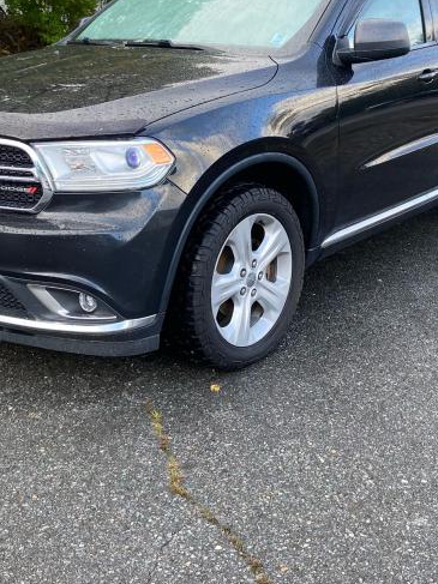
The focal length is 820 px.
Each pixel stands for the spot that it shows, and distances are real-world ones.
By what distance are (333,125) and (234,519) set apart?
1837mm

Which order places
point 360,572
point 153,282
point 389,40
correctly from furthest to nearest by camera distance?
point 389,40 > point 153,282 > point 360,572

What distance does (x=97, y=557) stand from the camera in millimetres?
2382

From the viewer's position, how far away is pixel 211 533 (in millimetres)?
2488

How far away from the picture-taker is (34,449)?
2.90 m

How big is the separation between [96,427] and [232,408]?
0.52 meters

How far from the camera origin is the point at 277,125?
3.30m

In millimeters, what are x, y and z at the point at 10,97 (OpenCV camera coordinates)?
(-799, -745, 3109)

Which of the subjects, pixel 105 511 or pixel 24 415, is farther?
pixel 24 415

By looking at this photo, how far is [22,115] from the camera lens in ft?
9.56

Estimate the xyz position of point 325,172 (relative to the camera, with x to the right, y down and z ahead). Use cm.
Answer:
(48, -54, 362)

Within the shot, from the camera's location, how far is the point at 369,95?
3.80 m

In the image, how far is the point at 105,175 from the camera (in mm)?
2832

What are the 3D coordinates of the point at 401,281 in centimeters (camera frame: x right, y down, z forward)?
(102, -6, 458)

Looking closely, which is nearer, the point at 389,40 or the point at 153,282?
the point at 153,282

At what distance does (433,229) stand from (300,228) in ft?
7.52

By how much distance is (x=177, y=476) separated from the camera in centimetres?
276

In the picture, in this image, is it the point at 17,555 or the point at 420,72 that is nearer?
the point at 17,555

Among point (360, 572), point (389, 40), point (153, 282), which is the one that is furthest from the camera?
point (389, 40)

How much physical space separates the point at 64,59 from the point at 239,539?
238cm

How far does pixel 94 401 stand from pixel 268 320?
0.81m

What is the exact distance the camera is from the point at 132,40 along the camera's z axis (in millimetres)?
4059

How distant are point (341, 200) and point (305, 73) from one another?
24.7 inches
